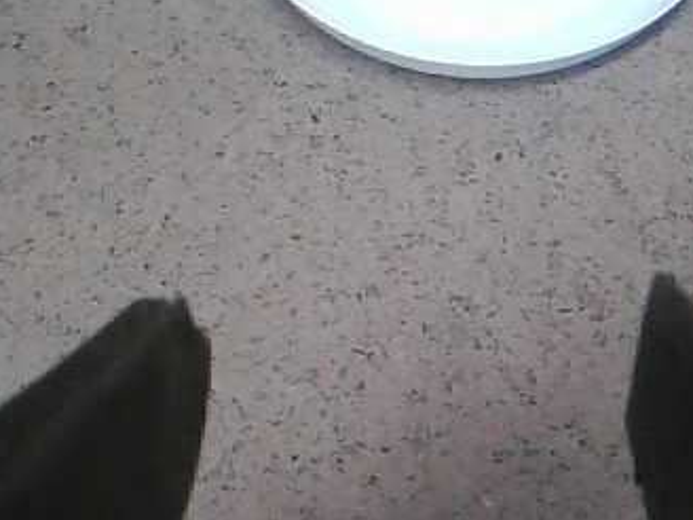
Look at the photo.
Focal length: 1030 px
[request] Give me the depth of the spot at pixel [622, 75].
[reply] The spot at pixel [622, 75] appears at a camera distance of 343 mm.
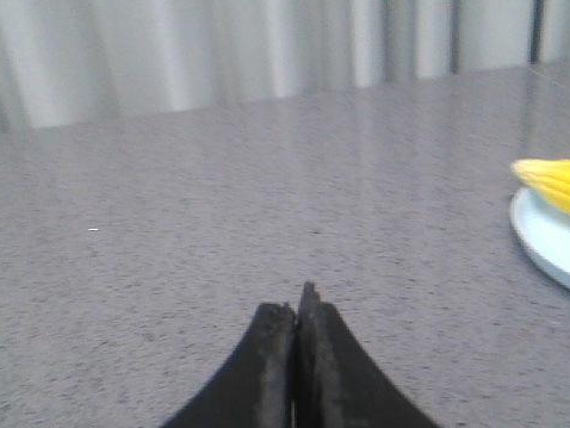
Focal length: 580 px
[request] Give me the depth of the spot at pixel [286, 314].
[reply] The spot at pixel [286, 314] appears at a camera distance of 116 mm.
